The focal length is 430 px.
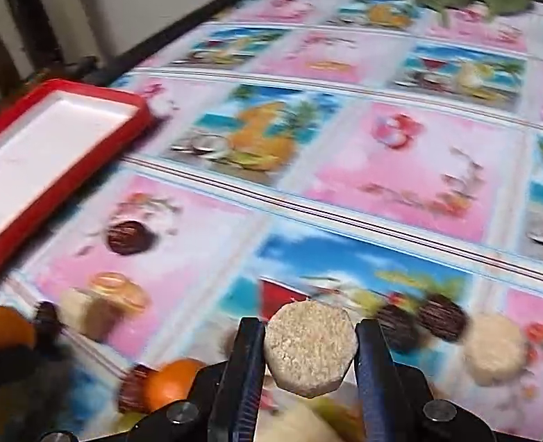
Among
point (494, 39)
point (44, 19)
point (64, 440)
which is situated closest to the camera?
point (64, 440)

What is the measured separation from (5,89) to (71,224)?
5.367 ft

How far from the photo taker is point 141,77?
1.665 ft

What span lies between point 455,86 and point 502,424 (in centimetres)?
29.9

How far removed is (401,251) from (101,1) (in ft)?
7.280

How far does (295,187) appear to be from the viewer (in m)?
0.299

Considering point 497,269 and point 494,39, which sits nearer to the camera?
point 497,269

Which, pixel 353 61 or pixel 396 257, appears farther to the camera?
pixel 353 61

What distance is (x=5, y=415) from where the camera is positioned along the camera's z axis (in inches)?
8.14

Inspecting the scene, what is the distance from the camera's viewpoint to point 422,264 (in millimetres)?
231

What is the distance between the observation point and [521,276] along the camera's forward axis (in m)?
0.210

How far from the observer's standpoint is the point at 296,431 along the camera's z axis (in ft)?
0.513

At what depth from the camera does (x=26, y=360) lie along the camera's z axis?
19.6 cm

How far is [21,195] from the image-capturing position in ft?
1.179

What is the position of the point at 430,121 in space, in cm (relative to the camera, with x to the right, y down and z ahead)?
(12.7, -8.1, 32.2)

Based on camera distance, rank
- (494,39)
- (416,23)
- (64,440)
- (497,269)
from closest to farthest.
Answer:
(64,440) < (497,269) < (494,39) < (416,23)

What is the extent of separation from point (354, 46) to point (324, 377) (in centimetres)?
43.1

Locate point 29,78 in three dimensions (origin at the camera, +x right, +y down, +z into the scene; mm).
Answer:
(-1099, -633, 1625)

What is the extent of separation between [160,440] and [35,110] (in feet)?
1.694

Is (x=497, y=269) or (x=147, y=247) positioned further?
(x=147, y=247)

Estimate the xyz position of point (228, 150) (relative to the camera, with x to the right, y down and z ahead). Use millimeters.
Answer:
(-36, -58, 350)

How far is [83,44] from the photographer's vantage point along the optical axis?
6.228 feet

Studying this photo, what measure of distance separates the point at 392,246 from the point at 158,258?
150mm
